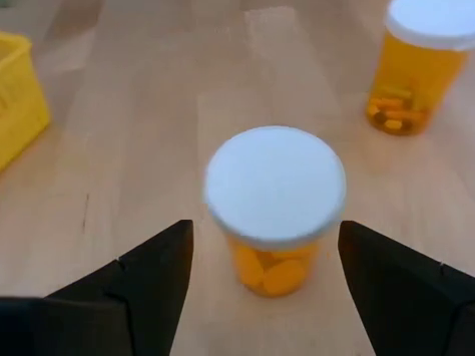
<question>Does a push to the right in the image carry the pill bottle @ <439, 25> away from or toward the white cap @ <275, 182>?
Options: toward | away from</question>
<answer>away from</answer>
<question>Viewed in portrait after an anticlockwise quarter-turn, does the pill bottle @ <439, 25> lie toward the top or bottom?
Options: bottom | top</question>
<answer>top</answer>
